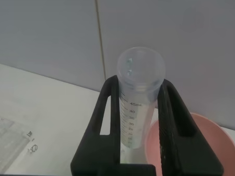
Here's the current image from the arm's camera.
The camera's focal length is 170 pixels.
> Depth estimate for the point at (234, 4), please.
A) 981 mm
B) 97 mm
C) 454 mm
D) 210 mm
D
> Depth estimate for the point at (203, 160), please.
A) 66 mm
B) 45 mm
A
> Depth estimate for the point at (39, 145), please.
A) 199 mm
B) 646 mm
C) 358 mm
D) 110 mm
C
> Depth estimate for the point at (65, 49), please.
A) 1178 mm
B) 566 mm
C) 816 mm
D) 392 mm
D
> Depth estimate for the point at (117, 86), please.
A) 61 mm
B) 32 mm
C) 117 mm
C
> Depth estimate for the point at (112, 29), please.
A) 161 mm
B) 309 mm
B
